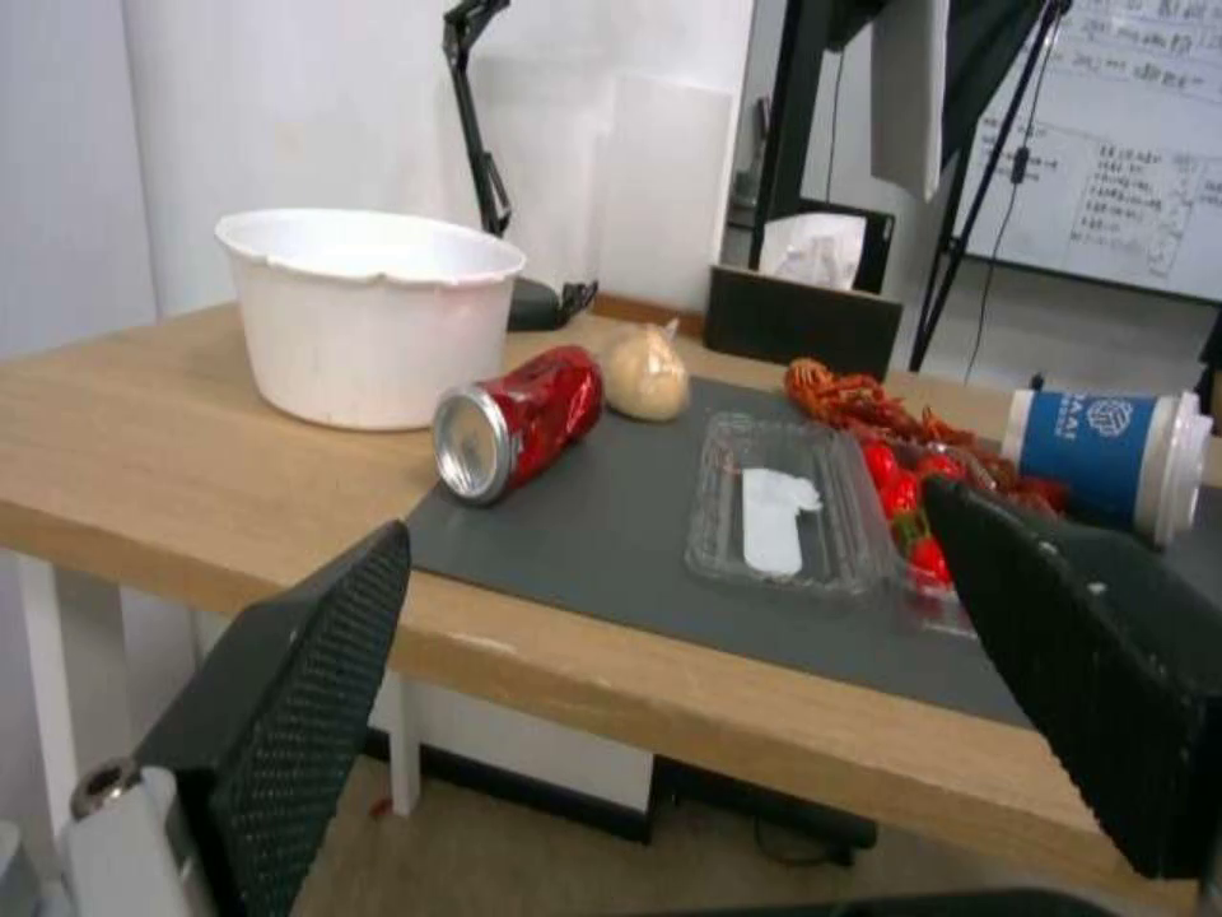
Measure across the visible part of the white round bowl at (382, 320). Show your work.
Physical size ~ 18.6 cm
Edge pixels: (241, 313), (506, 327)
Apparent size = sqrt((506 - 241)**2 + (327 - 313)**2) = 265 px
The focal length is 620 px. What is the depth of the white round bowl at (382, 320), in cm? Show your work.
Distance = focal length * physical size / apparent size = 620 * 18.6 / 265 = 43.5 cm
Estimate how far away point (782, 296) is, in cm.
74.6
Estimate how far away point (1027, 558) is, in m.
0.093
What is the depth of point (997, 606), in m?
0.100
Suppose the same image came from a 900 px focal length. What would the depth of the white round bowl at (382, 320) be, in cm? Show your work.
Distance = focal length * physical size / apparent size = 900 * 18.6 / 265 = 63.2 cm
